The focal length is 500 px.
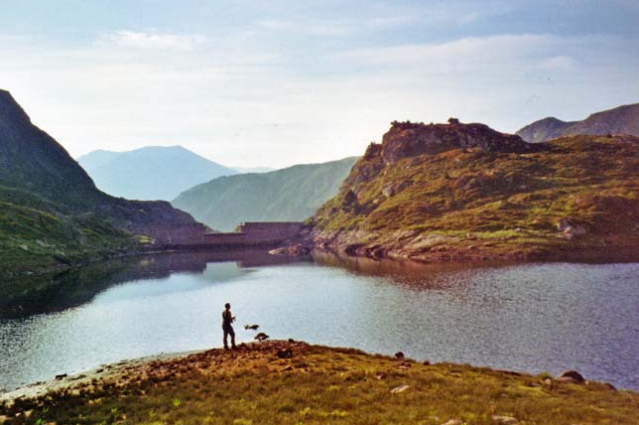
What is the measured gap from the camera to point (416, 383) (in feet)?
120

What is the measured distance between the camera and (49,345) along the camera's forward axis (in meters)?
65.7

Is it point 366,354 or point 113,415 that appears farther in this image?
point 366,354

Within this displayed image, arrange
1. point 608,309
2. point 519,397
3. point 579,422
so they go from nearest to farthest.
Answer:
point 579,422, point 519,397, point 608,309

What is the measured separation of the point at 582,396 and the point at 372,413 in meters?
15.3

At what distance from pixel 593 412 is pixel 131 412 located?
28.7 m

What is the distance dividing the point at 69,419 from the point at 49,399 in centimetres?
753

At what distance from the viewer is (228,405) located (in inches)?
1327

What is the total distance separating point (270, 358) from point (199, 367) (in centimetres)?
684

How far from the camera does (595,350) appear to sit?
52257mm

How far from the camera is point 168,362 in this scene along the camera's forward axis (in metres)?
53.3

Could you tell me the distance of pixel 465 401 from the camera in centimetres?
3115

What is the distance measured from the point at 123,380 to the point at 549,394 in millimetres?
35635

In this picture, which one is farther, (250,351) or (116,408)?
(250,351)

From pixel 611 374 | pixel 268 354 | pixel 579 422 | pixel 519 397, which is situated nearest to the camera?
pixel 579 422

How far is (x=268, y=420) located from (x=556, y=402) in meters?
17.8

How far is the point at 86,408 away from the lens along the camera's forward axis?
35.4 meters

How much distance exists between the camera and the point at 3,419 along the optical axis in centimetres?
3394

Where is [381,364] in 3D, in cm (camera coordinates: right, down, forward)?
(576, 1419, 4662)

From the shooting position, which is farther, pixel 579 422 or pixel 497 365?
pixel 497 365

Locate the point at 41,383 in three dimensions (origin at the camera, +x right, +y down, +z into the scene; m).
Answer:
(-27.60, 17.00, 49.37)

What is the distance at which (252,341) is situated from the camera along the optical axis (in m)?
67.6

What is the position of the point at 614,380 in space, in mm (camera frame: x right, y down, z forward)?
(25197, 14382, 43003)
